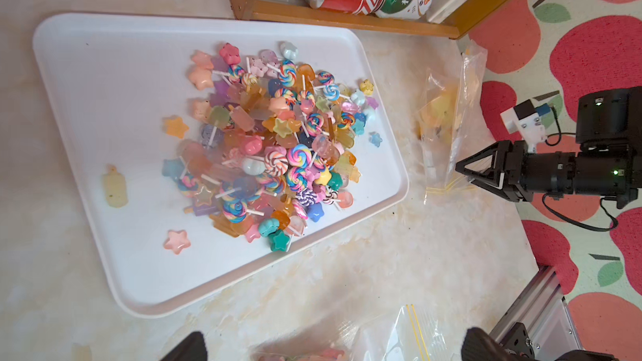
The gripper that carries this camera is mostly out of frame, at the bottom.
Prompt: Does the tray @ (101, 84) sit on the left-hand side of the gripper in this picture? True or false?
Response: true

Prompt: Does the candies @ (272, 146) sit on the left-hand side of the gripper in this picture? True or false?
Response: true

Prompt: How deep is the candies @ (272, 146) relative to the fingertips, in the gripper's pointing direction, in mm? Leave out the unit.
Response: 222

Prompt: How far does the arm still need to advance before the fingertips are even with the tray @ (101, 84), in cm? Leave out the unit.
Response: 20.3

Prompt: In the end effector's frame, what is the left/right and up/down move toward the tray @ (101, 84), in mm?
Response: left 215, then up 61

